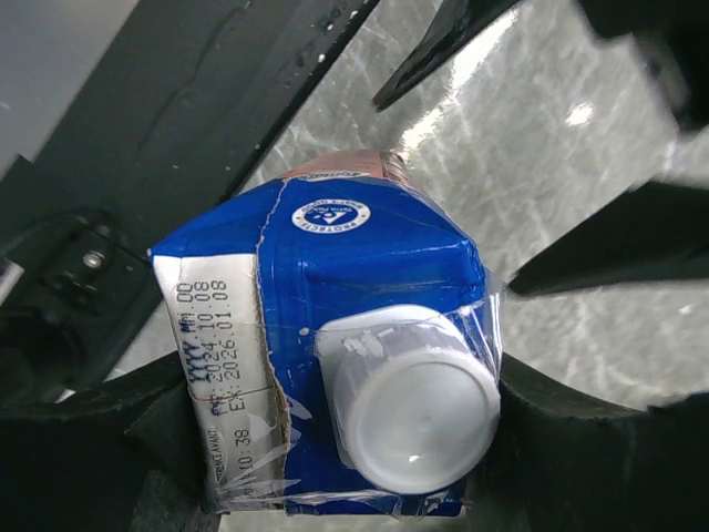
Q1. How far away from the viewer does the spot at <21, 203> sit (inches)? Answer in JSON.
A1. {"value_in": 11.7}

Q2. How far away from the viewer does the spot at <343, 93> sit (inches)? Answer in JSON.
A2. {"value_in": 12.9}

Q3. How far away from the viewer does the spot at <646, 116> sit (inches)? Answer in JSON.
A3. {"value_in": 14.9}

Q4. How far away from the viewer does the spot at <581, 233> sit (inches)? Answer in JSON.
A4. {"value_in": 7.0}

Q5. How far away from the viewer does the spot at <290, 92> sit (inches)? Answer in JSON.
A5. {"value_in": 12.5}

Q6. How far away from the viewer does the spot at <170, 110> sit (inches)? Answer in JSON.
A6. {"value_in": 11.9}

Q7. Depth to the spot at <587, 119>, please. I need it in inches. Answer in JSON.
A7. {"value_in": 14.5}

